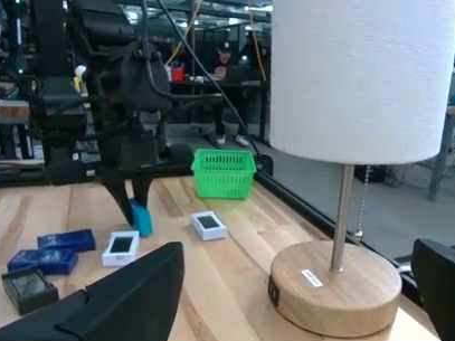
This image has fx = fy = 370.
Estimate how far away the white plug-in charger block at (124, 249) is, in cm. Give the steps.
Actual size ≈ 3.7 cm
Edges: (106, 249), (138, 249)
Size in the image = 138 − 106 = 32 px
Depth = focal length × actual size ÷ size in the image = 370 × 3.7 ÷ 32 = 42.8 cm
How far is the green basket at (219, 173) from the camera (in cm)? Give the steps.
Actual size ≈ 10.1 cm
Edges: (194, 172), (252, 175)
Size in the image = √((252 − 194)² + (175 − 172)²) = 58 px
Depth = focal length × actual size ÷ size in the image = 370 × 10.1 ÷ 58 = 64.4 cm
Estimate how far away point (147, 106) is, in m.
0.41
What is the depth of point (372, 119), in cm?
26.5
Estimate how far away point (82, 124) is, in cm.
63.5
